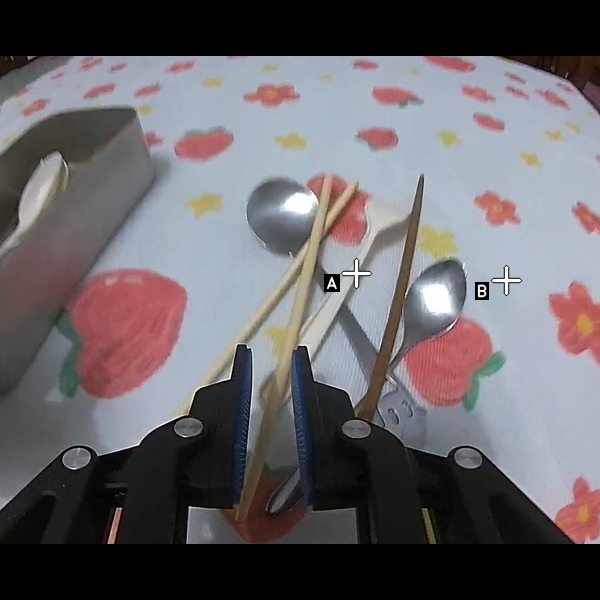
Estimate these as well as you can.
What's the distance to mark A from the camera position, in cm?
18.9
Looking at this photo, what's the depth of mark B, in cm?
18.8
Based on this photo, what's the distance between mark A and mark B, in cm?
9.2
